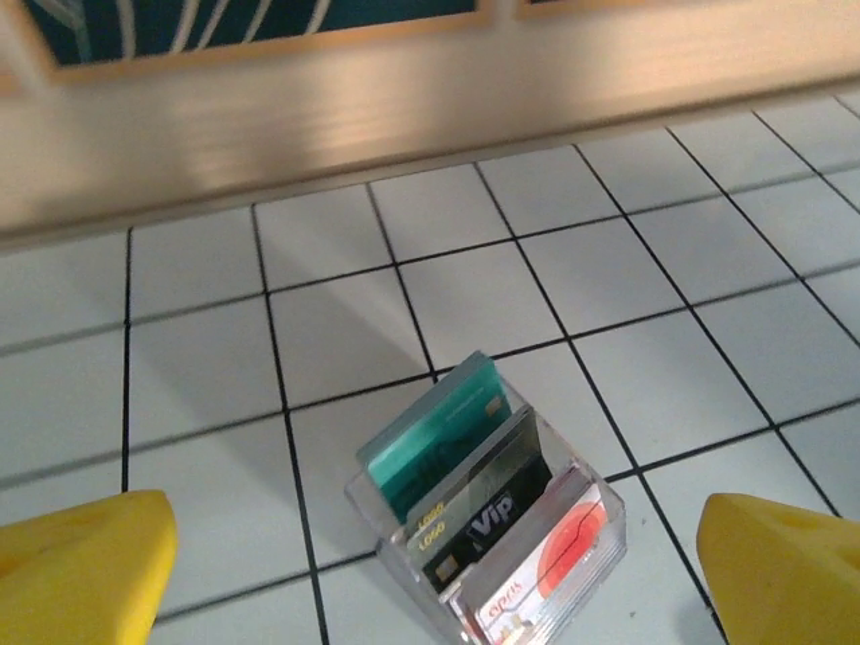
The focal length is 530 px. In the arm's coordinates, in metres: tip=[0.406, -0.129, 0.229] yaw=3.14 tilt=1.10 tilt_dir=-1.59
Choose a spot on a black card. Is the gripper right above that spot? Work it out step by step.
Black card: pixel (492, 512)
Going straight down, the gripper lands: below the picture
Error right in the picture ≈ 0.035 m
Error up in the picture ≈ 0.054 m
Picture right, in the arm's axes = (cos(yaw), sin(yaw)) = (cos(3.14), sin(3.14)) = (-1.000, 0.002)
Picture up, in the arm's axes = (-sin(yaw), cos(yaw)) = (-0.002, -1.000)
Move = error right × picture right + error up × picture up = 0.035 × (-1.000, 0.002) + 0.054 × (-0.002, -1.000) = (-0.035, -0.054) m
Goal = tip + move = (0.406, -0.129) + (-0.035, -0.054) = (0.371, -0.183) m
Length of the move = √((-0.035)² + (-0.054)²) = 0.064 m
Lined up (within 0.02 m)? 0.064 ≥ 0.02, so no
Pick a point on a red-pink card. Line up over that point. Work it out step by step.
Red-pink card: pixel (551, 566)
Going straight down, the gripper lands: below the picture
Error right in the picture ≈ 0.063 m
Error up in the picture ≈ 0.030 m
Picture right, in the arm's axes = (cos(yaw), sin(yaw)) = (cos(3.14), sin(3.14)) = (-1.000, 0.002)
Picture up, in the arm's axes = (-sin(yaw), cos(yaw)) = (-0.002, -1.000)
Move = error right × picture right + error up × picture up = 0.063 × (-1.000, 0.002) + 0.030 × (-0.002, -1.000) = (-0.063, -0.030) m
Goal = tip + move = (0.406, -0.129) + (-0.063, -0.030) = (0.343, -0.159) m
Length of the move = √((-0.063)² + (-0.030)²) = 0.070 m
Lined up to begin with (within 0.02 m)? 0.070 ≥ 0.02, so no
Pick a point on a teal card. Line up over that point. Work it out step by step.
Teal card: pixel (437, 429)
Going straight down, the gripper lands: below the picture
Error right in the picture ≈ 0.007 m
Error up in the picture ≈ 0.088 m
Picture right, in the arm's axes = (cos(yaw), sin(yaw)) = (cos(3.14), sin(3.14)) = (-1.000, 0.002)
Picture up, in the arm's axes = (-sin(yaw), cos(yaw)) = (-0.002, -1.000)
Move = error right × picture right + error up × picture up = 0.007 × (-1.000, 0.002) + 0.088 × (-0.002, -1.000) = (-0.007, -0.088) m
Goal = tip + move = (0.406, -0.129) + (-0.007, -0.088) = (0.399, -0.217) m
Length of the move = √((-0.007)² + (-0.088)²) = 0.088 m
Lined up to begin with (within 0.02 m)? 0.088 ≥ 0.02, so no
